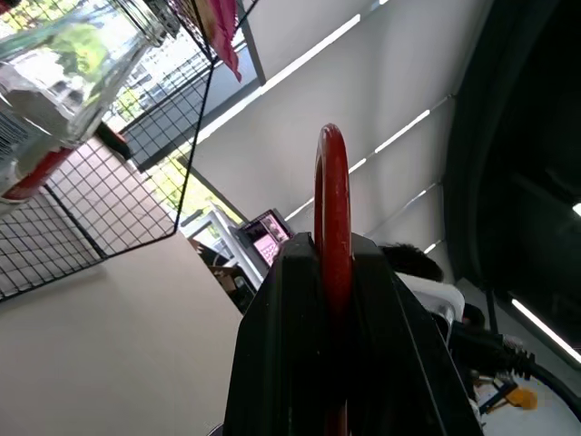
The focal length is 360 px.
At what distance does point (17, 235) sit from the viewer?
0.260m

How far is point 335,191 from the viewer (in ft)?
0.244

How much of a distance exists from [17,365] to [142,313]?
14.6 cm

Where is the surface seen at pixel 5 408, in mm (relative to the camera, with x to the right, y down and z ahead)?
(-139, 92, 173)

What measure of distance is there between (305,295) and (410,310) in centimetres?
1.9

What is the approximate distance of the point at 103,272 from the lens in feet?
1.087

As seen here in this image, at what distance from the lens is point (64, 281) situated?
27.4 centimetres

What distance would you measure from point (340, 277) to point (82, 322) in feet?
0.846

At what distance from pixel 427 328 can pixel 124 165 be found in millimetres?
658

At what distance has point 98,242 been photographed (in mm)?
357

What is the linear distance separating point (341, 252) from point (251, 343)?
0.080 ft

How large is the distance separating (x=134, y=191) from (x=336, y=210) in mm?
563

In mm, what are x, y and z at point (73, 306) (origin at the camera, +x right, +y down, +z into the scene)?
(-161, 65, 261)

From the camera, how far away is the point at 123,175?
0.577 metres

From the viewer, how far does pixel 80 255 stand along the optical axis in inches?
12.38

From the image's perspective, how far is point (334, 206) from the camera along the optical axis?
0.074m

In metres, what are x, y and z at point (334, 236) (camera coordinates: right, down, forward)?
(0.009, 0.003, 0.072)

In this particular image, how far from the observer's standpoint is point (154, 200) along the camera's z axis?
25.23 inches
